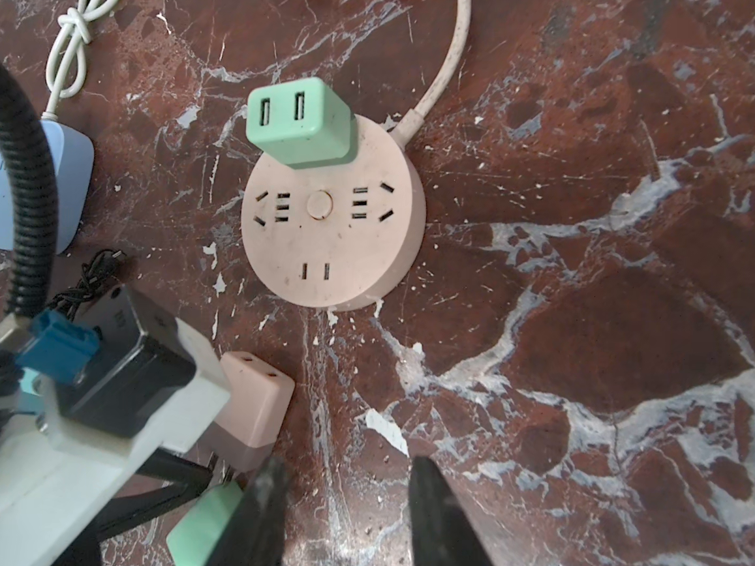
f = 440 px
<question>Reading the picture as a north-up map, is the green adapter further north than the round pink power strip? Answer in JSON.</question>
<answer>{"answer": "yes"}</answer>
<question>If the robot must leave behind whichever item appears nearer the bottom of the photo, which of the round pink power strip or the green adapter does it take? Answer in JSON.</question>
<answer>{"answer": "the green adapter"}</answer>
